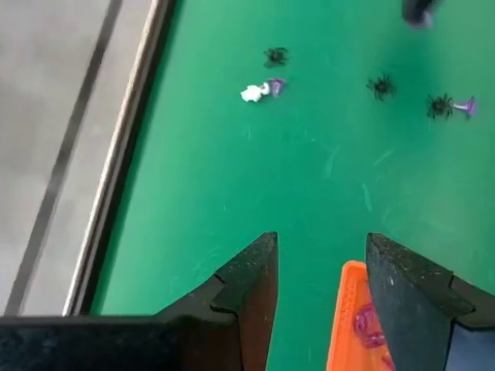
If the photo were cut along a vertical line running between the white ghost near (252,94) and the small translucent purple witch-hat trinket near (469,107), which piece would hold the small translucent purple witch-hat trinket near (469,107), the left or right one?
right
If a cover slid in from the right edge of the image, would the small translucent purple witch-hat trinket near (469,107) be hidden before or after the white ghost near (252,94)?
before
